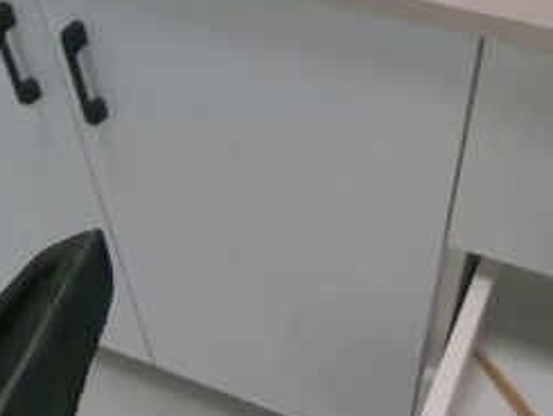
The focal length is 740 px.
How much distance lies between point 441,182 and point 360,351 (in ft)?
0.97

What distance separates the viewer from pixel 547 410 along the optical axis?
0.74m

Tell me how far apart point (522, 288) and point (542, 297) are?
0.03m

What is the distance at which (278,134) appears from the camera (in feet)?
2.21

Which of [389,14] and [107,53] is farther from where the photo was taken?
[107,53]

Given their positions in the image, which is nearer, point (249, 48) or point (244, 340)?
point (249, 48)

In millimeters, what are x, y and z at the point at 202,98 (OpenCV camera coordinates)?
(-67, -96, 684)

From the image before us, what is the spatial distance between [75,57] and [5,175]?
278mm

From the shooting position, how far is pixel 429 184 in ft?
2.09

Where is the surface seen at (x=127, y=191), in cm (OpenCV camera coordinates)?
(-16.1, -1.7, 82.6)

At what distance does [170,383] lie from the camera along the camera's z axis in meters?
1.19

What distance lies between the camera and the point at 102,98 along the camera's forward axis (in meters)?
0.74

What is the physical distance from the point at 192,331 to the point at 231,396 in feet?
0.76

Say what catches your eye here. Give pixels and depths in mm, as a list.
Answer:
- drawer (448,387): 615 mm

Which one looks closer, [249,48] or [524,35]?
[524,35]

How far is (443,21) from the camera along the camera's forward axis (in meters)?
0.51

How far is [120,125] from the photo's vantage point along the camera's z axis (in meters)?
0.76

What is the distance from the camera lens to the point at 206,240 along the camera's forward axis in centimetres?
82.9
